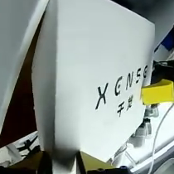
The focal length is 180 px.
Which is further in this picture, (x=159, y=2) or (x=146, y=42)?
(x=159, y=2)

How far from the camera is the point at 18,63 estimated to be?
0.08 m

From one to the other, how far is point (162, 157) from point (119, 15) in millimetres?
5319

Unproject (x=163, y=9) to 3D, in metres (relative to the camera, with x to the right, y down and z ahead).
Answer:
(0.174, -0.168, 0.334)

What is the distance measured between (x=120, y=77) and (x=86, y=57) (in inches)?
2.21

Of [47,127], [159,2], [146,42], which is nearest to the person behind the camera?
[47,127]

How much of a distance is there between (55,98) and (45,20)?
3.5cm

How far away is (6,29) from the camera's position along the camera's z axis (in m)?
0.07

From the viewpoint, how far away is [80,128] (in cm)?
10.4

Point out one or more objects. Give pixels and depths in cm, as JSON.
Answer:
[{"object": "lid", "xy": [86, 60], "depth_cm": 8.9}]

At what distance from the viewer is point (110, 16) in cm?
10.1

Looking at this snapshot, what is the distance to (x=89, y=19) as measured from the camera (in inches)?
3.23

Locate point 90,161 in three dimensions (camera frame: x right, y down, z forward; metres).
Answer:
(0.003, 0.042, 0.093)

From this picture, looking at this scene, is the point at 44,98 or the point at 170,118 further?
the point at 170,118

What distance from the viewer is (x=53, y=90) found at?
78mm

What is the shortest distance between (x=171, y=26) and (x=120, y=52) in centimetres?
56.9

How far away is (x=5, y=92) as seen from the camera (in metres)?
0.09

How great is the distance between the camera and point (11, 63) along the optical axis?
7.7 cm
